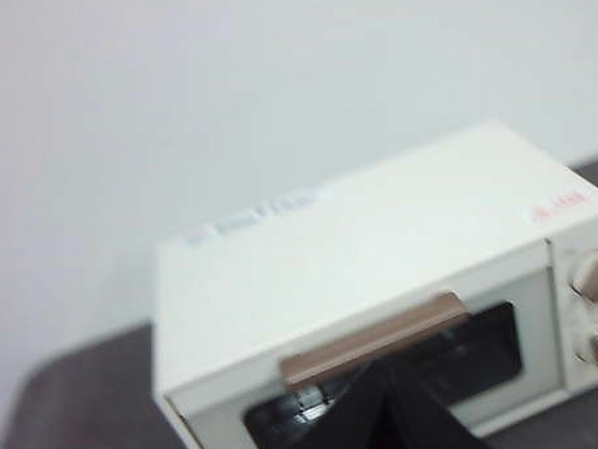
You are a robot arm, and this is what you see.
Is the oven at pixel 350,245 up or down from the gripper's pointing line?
Down
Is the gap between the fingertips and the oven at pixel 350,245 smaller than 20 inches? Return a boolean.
True
